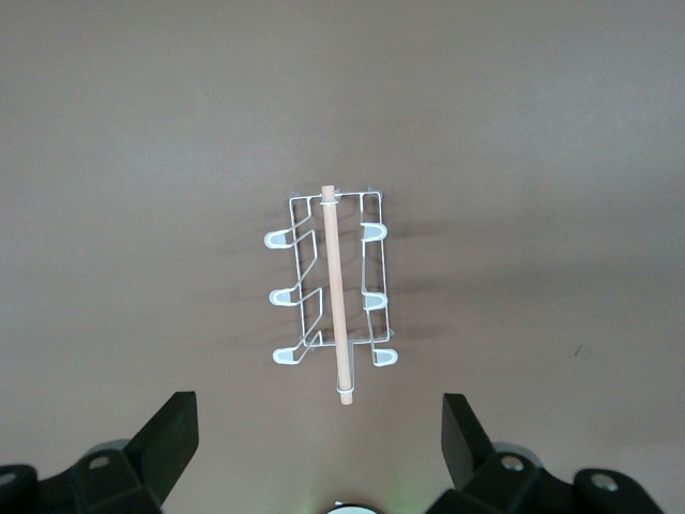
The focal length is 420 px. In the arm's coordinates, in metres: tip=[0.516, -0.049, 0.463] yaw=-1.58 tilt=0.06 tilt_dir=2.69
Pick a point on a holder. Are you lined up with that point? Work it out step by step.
Holder: at (332, 284)
Going straight down, the gripper lands at: (343, 280)
Error right in the image ≈ -0.013 m
Error up in the image ≈ -0.003 m
Image right, in the arm's axes = (cos(yaw), sin(yaw)) = (cos(-1.58), sin(-1.58)) = (-0.009, -1.000)
Image up, in the arm's axes = (-sin(yaw), cos(yaw)) = (1.000, -0.009)
Move = error right · image right + error up · image up = -0.013 · (-0.009, -1.000) + (-0.003) · (1.000, -0.009) = (-0.003, 0.013) m
New position = tip + move = (0.516, -0.049) + (-0.003, 0.013) = (0.513, -0.036) m
Length of the move = √((-0.003)² + 0.013²) = 0.013 m
Lined up (within 0.02 m)? 0.013 < 0.02, so yes
